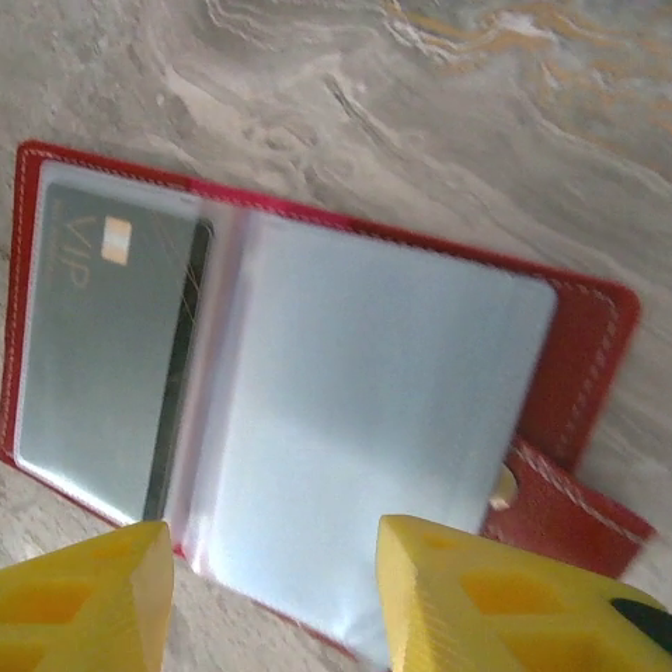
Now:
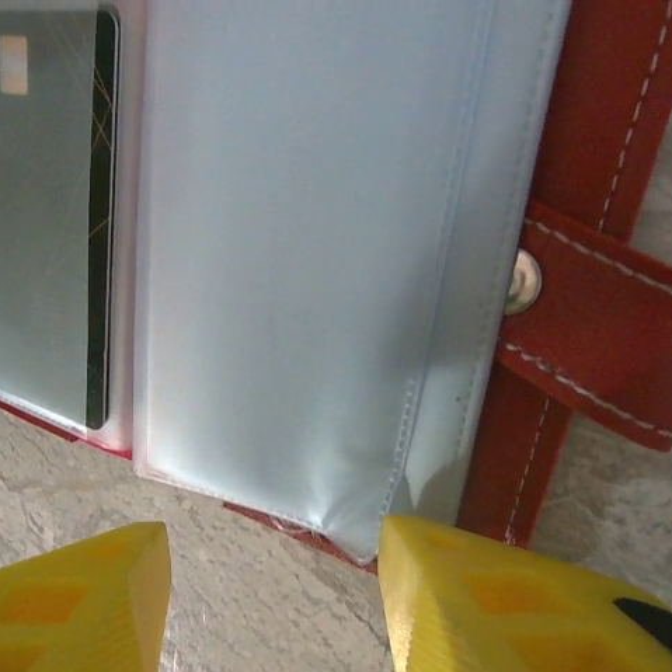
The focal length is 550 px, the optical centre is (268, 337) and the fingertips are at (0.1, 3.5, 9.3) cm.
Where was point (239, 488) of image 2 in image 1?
[272, 596]
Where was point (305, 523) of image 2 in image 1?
[329, 634]
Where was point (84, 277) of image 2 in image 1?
[156, 412]
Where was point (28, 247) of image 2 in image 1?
[108, 379]
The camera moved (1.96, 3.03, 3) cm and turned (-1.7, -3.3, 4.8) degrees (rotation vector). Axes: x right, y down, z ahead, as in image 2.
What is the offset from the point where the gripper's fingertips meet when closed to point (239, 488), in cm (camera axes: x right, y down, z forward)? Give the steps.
Match in image 1: (272, 596)
Lens distortion: small
Corrected for the turn = (272, 596) rotated by (1.7, 3.3, -4.8) degrees = (324, 575)
Parallax in y = 575 − 488 = 87 px
Pixels from centre = 575 − 337 = 238 px
Depth = (focal length × move down − pixels from centre × move ahead) / parallax = (550 × 3.03 − 238 × 3) / 87 = (1666.5 − 714) / 87 = 952.5 / 87 = 10.9 cm
Right of the camera = (x − centre x) × depth / focal length = (239 − 268) × 10.9 / 550 = -0.6 cm
Down from the camera = (y − centre y) × depth / focal length = (488 − 337) × 10.9 / 550 = 3.0 cm
From the fingertips = (right, down, depth) − fingertips = (-0.6, 3.0, 10.9) − (0.1, 3.5, 9.3) = (-0.7, -0.5, 1.6) cm
Between the fingers? no
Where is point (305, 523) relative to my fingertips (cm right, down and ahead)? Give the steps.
Match in image 1: (329, 634)
Lens distortion: small
Corrected for the turn = (329, 634) rotated by (1.7, 3.3, -4.8) degrees = (384, 609)
Parallax in y = 609 − 523 = 86 px
Pixels from centre = 609 − 337 = 272 px
Depth = (focal length × move down − pixels from centre × move ahead) / parallax = (550 × 3.03 − 272 × 3) / 86 = (1666.5 − 816) / 86 = 850.5 / 86 = 9.9 cm
Right of the camera = (x − centre x) × depth / focal length = (305 − 268) × 9.9 / 550 = 0.7 cm
Down from the camera = (y − centre y) × depth / focal length = (523 − 337) × 9.9 / 550 = 3.3 cm
From the fingertips = (right, down, depth) − fingertips = (0.7, 3.3, 9.9) − (0.1, 3.5, 9.3) = (0.6, -0.2, 0.6) cm
Between the fingers? maybe
